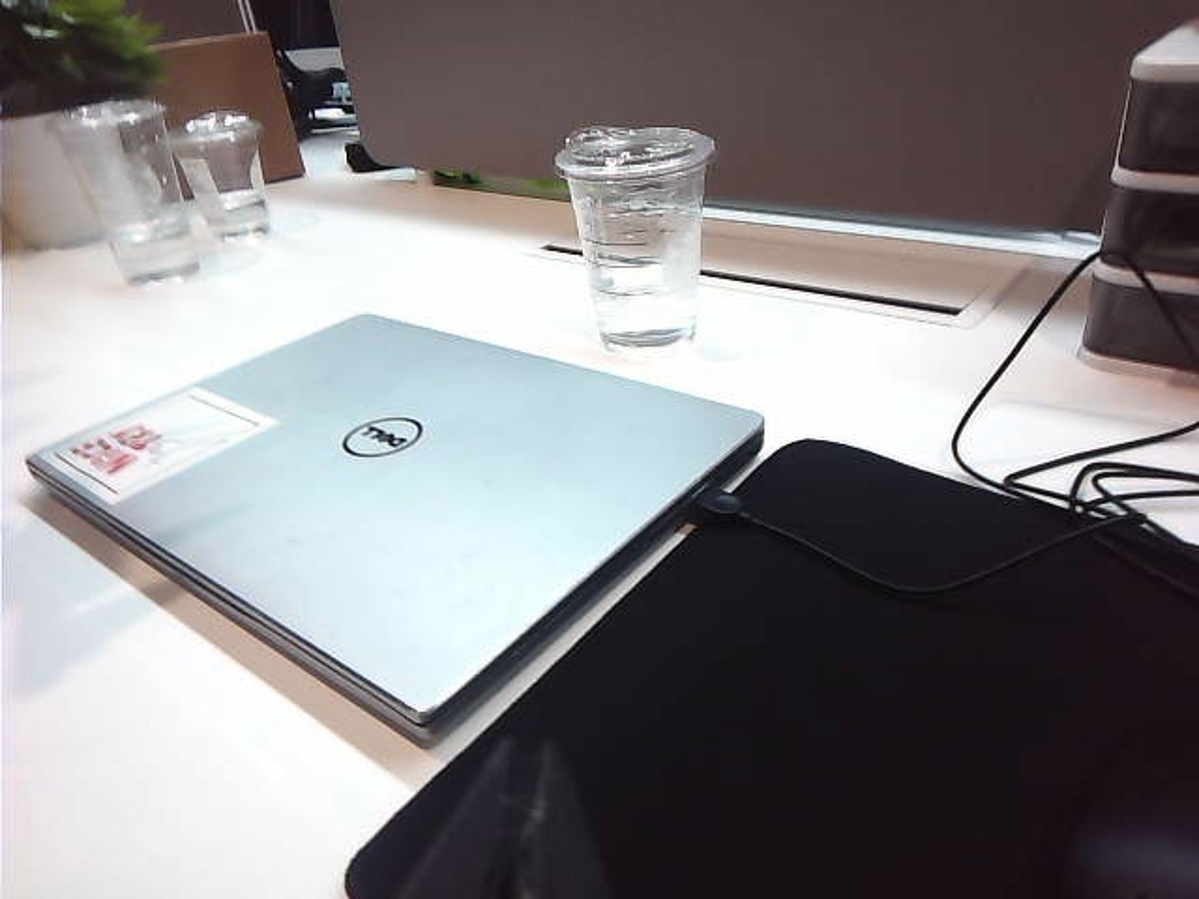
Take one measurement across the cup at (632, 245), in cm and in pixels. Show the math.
True size ≈ 13.4 cm
Edge pixels: (630, 347), (635, 128)
Size in the image = √((635 − 630)² + (347 − 128)²) = 219 px
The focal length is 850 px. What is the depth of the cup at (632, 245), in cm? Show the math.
Depth = focal length × true size ÷ size in the image = 850 × 13.4 ÷ 219 = 52.0 cm
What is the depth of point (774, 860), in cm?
23.3
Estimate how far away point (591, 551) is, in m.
0.338
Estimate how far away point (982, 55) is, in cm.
58.8
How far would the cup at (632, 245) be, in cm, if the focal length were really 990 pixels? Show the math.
Depth = focal length × true size ÷ size in the image = 990 × 13.4 ÷ 219 = 60.6 cm
